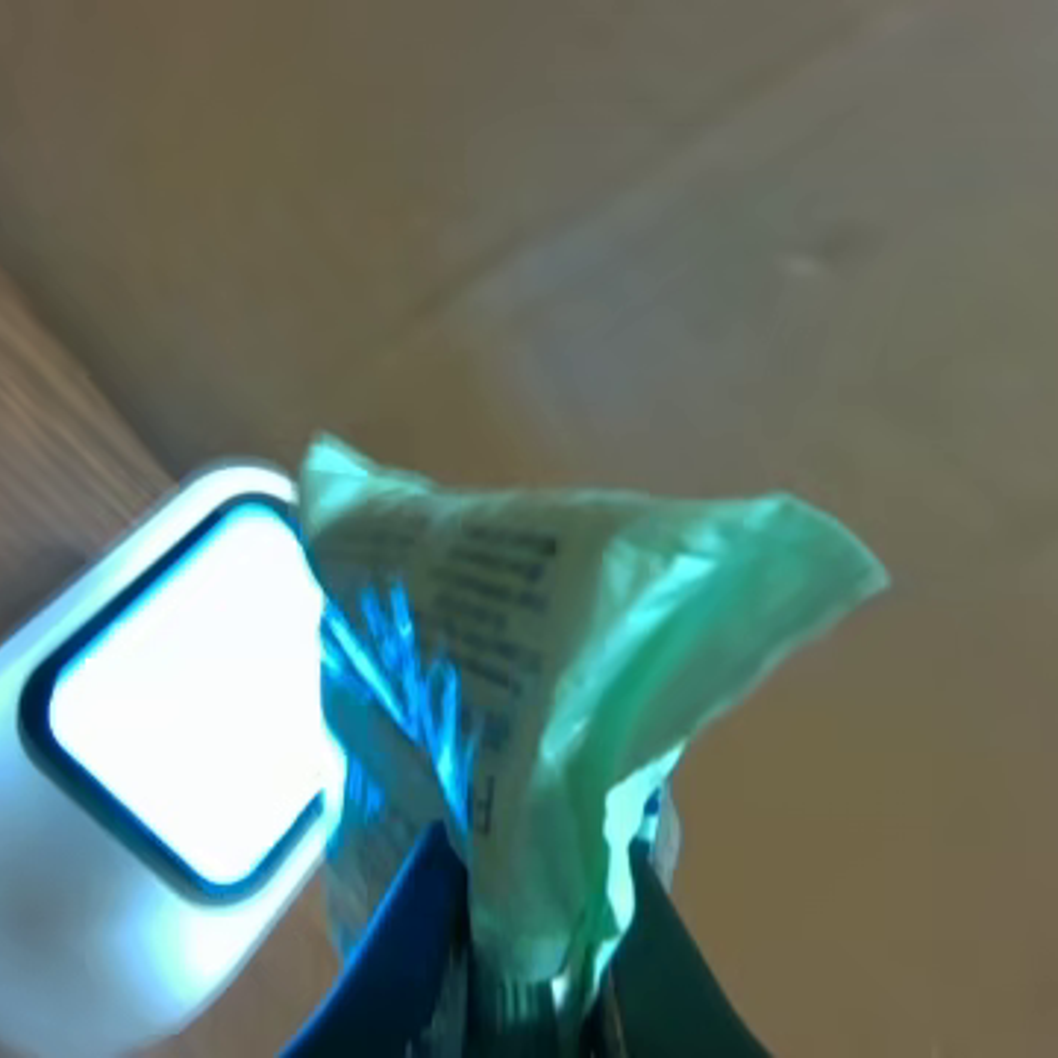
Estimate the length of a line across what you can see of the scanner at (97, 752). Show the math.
Real span ≈ 8.7 cm
Endpoints: (7, 644), (258, 944)
Apparent span = √((258 − 7)² + (944 − 644)²) = 391 px
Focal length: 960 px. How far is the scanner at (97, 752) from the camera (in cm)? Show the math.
Depth = focal length × real span ÷ apparent span = 960 × 8.7 ÷ 391 = 21.4 cm
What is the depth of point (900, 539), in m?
0.281
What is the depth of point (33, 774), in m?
0.196
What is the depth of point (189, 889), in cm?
20.9
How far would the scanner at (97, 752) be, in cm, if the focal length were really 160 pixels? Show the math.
Depth = focal length × real span ÷ apparent span = 160 × 8.7 ÷ 391 = 3.6 cm
